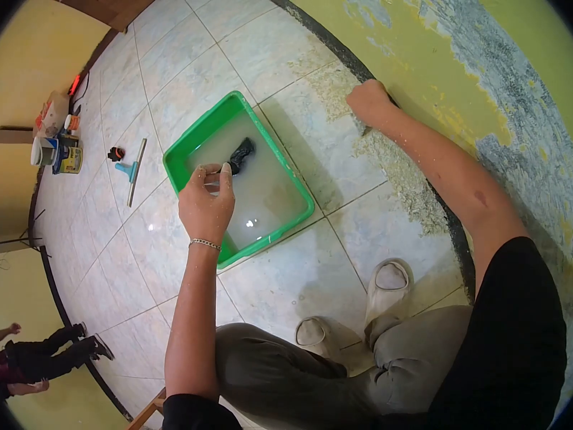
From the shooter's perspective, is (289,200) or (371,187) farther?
(289,200)

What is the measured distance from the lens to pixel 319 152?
1.903ft

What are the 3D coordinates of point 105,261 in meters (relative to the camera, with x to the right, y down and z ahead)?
(-0.973, 0.245, 0.869)

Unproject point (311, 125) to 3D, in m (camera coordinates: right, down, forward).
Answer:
(0.071, -0.252, 0.581)

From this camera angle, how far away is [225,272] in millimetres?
675

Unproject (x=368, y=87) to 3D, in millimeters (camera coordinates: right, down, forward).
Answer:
(160, -250, 358)

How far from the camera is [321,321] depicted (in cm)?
58.6

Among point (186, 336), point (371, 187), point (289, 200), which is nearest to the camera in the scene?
point (186, 336)

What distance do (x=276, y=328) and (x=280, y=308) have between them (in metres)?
0.080

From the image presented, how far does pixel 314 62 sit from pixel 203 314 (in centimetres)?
70.8

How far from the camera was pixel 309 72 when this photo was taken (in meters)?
0.568

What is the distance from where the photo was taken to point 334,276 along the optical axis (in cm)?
58.4

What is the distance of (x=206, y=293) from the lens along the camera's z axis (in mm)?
280

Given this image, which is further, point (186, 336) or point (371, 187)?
point (371, 187)

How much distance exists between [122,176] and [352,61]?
970 millimetres

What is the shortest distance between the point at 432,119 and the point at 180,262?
2.830ft

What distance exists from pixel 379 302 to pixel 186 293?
0.446 metres

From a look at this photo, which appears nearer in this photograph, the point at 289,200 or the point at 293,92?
the point at 293,92

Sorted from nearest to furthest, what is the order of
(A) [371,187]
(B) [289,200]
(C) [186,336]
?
(C) [186,336]
(A) [371,187]
(B) [289,200]

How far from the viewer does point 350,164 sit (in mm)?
562

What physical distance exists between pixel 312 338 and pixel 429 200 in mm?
503

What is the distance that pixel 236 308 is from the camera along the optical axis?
2.196 feet

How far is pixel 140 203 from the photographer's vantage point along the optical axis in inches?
29.56
